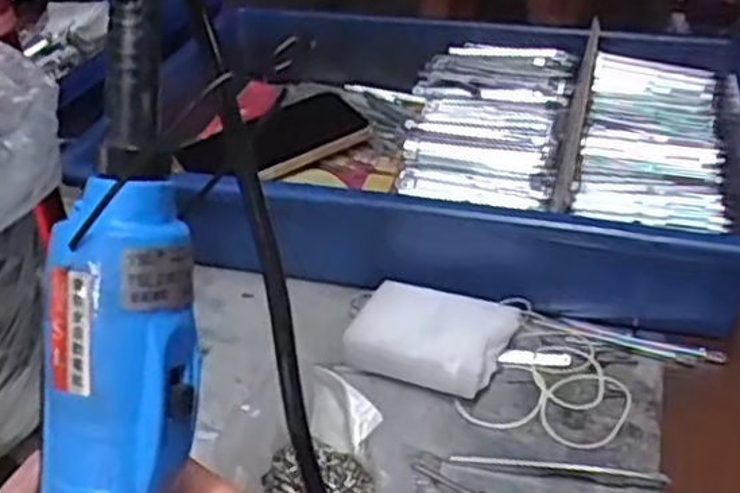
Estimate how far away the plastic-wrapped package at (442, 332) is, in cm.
47.2
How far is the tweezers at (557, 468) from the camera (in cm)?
41.1
